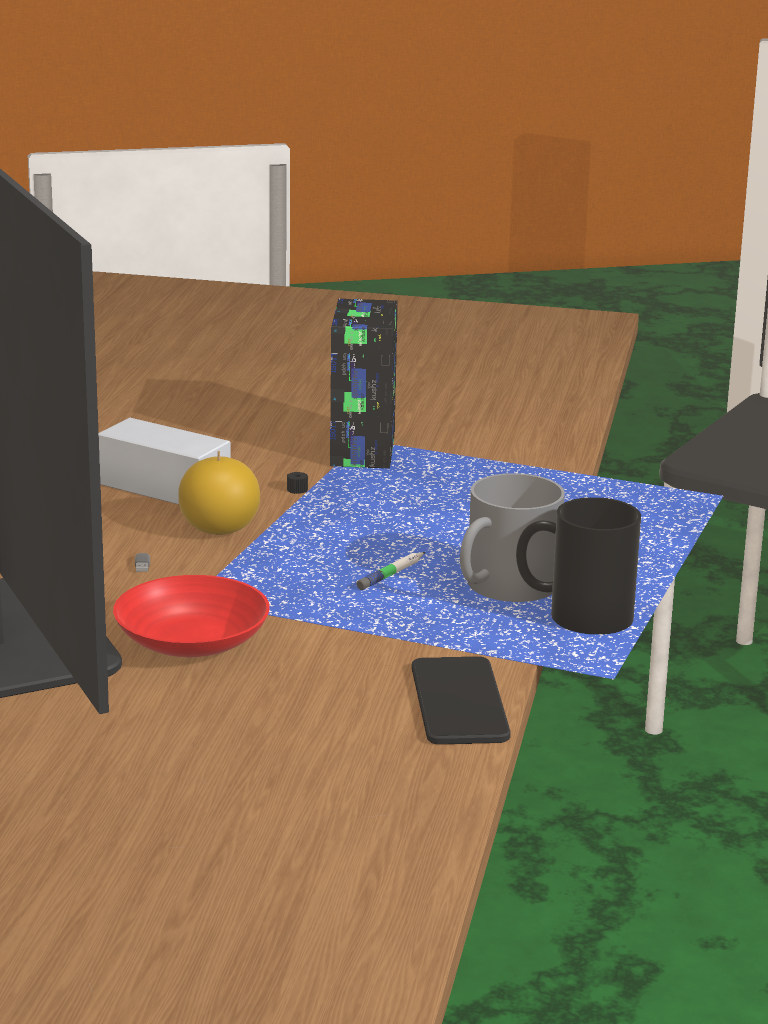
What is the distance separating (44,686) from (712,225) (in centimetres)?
426.9

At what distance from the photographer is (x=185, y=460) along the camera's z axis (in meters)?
2.18

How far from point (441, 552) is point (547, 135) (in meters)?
3.65

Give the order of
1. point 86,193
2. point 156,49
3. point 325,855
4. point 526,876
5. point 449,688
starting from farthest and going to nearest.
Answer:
1. point 156,49
2. point 86,193
3. point 526,876
4. point 449,688
5. point 325,855

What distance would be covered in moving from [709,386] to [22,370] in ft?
11.12

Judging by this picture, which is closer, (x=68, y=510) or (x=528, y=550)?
(x=68, y=510)

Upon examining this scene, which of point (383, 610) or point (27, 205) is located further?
point (383, 610)

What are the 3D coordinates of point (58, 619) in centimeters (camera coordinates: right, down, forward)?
(-26.4, 8.7, 169.9)

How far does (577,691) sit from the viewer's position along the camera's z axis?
3.50m

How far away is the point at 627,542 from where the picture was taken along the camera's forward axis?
191.7 centimetres

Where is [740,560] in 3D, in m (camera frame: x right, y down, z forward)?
(0.680, 0.092, 3.996)

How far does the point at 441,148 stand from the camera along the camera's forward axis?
217.90 inches

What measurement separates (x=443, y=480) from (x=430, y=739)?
0.58 meters

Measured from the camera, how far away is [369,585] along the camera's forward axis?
2025 millimetres

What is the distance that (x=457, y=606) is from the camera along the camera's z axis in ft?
6.54

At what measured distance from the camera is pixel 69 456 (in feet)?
5.23

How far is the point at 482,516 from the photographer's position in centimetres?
198.9

